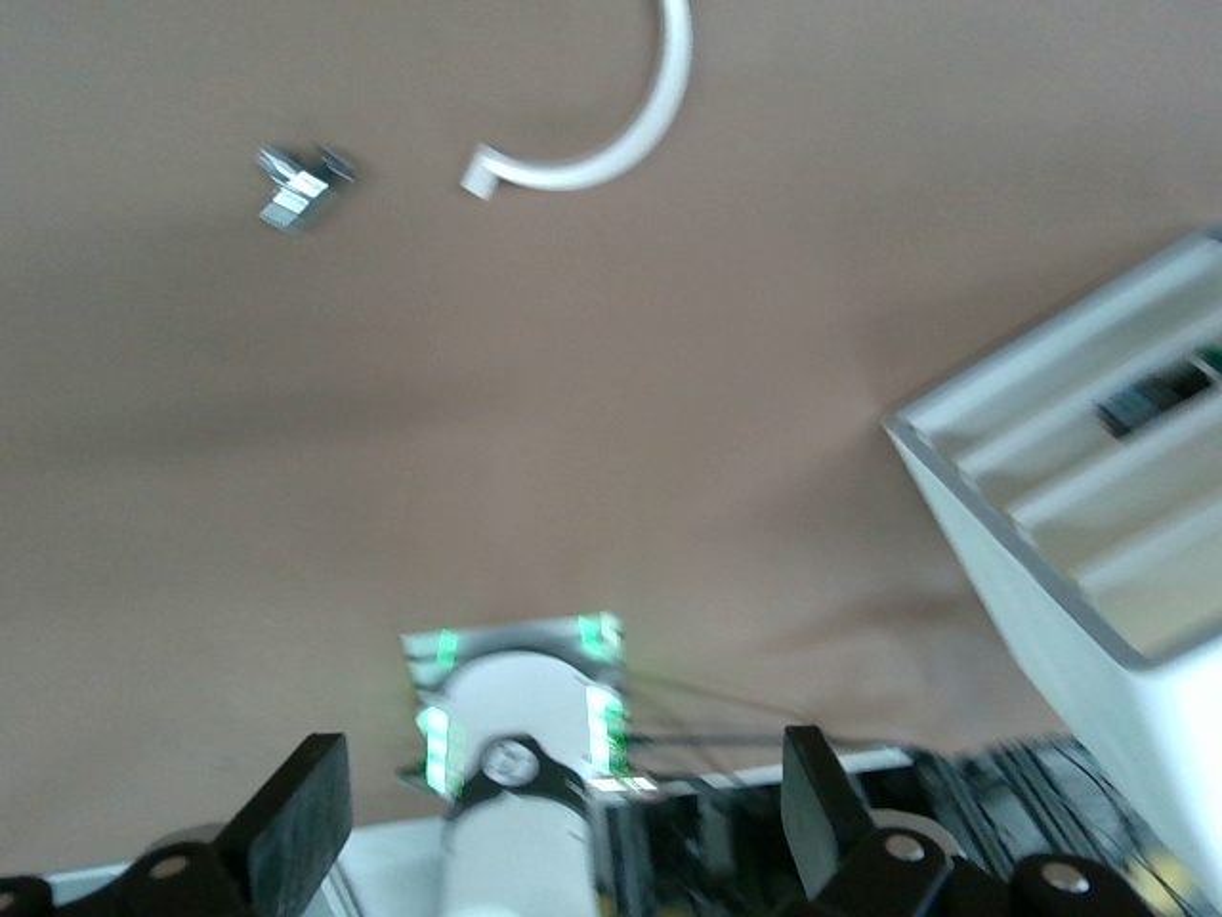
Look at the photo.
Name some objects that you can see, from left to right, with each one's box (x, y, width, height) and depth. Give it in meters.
1. white curved plastic tube: [462, 0, 231, 201], 0.453 m
2. white divided tray: [888, 231, 334, 676], 0.428 m

